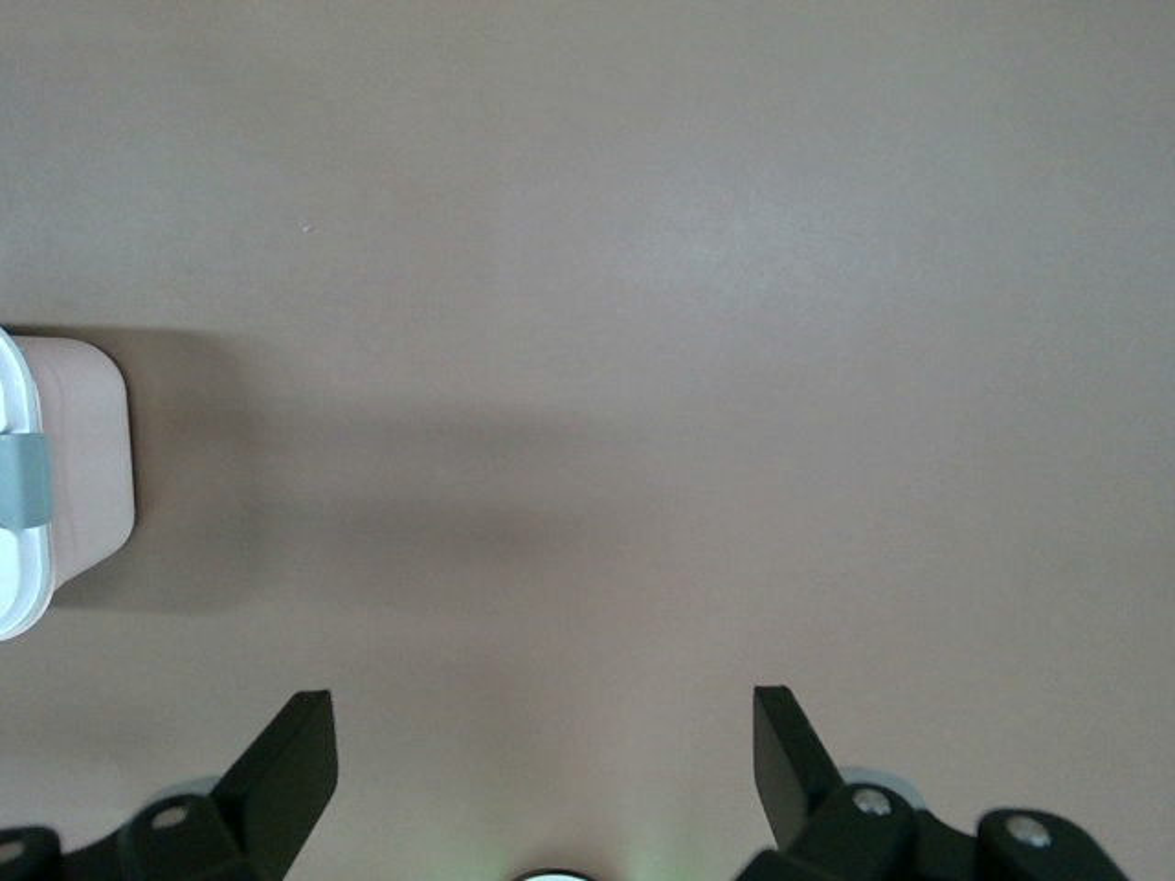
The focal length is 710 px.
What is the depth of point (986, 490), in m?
0.61
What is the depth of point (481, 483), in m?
0.62
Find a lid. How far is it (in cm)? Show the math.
Pixel: (26, 496)
Edge pixels: (25, 364), (25, 628)
Apparent span = 628 − 364 = 264 px
Actual span ≈ 19.1 cm
Distance from the camera = focal length × actual span / apparent span = 710 × 19.1 / 264 = 51.4 cm
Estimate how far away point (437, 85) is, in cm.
56.8
